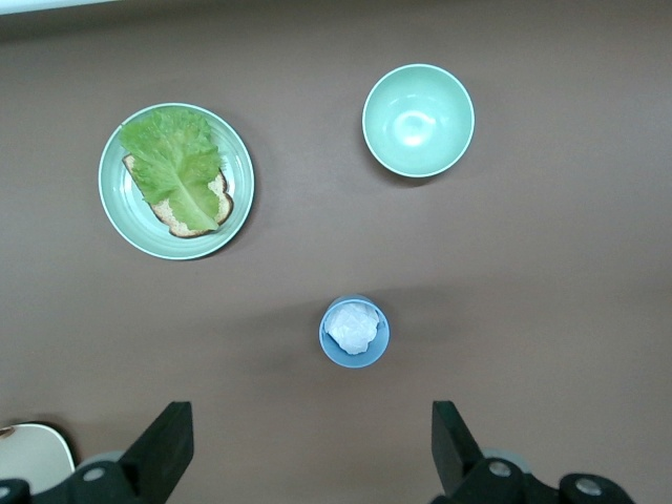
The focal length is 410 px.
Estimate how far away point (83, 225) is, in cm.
54.8
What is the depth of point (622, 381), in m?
0.574
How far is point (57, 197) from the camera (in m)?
0.545
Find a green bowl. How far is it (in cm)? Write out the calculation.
Pixel: (418, 109)
Edges: (362, 120), (474, 120)
Size in pixels = 474 - 362 = 112 px
Physical size ~ 13.7 cm
Distance = focal length * physical size / size in pixels = 410 * 13.7 / 112 = 50.2 cm
